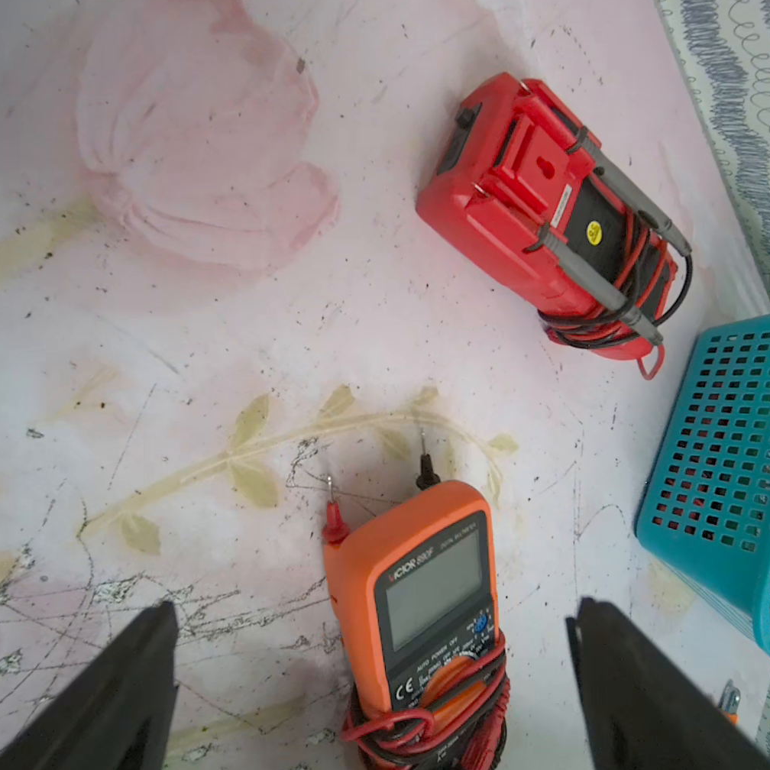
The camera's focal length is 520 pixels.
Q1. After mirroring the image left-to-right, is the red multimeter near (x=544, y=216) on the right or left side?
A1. Left.

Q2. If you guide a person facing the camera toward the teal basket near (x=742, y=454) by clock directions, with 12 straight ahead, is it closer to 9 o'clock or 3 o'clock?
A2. 9 o'clock.

